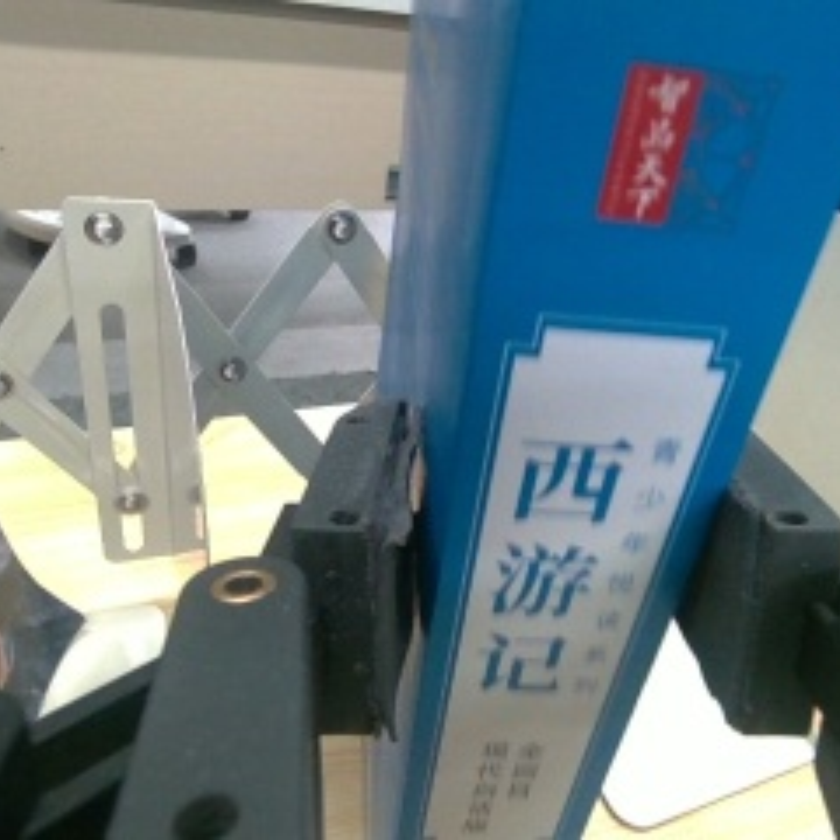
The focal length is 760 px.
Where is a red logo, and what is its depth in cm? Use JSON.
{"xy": [666, 89], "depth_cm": 5.7}
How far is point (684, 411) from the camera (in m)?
0.073
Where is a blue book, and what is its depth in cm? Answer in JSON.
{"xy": [638, 131], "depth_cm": 5.9}
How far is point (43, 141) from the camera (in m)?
1.203
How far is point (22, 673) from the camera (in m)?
0.236
